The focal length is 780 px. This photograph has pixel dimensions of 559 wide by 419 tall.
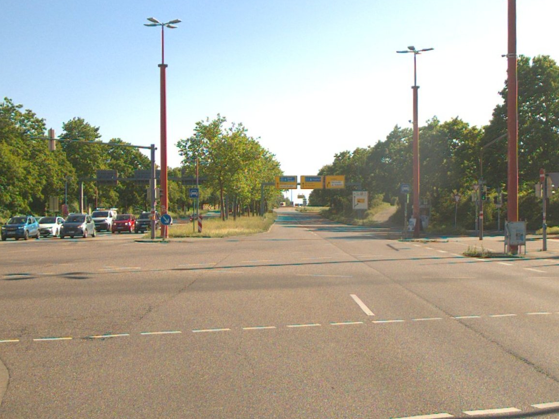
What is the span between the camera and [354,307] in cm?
1324

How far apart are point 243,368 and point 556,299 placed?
873 cm

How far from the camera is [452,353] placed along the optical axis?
9.06 m

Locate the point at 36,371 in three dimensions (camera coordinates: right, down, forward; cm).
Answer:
(-247, 157, 797)

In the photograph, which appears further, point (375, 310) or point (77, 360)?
point (375, 310)

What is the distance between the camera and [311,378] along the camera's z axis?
7665 millimetres

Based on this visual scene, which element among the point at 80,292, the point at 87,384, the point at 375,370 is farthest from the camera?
the point at 80,292

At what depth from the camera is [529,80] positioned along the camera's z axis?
65.8 meters

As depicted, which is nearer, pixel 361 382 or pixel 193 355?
pixel 361 382

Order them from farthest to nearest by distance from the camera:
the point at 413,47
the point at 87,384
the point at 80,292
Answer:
the point at 413,47
the point at 80,292
the point at 87,384

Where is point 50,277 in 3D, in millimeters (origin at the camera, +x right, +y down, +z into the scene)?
(-5511, 1568, 18865)

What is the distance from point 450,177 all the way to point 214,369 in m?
69.9

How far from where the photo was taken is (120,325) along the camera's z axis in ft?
36.5

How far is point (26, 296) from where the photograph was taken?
582 inches

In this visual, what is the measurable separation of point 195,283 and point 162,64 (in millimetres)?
32266

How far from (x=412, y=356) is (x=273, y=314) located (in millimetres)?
3836

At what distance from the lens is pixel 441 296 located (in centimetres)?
1518

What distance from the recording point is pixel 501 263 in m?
24.9

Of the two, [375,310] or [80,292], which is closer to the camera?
[375,310]

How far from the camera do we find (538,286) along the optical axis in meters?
17.3

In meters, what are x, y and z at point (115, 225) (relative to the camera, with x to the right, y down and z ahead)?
(-13.53, 1.23, 64.47)

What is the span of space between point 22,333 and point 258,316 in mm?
3519

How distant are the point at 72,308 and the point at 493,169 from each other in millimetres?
58022
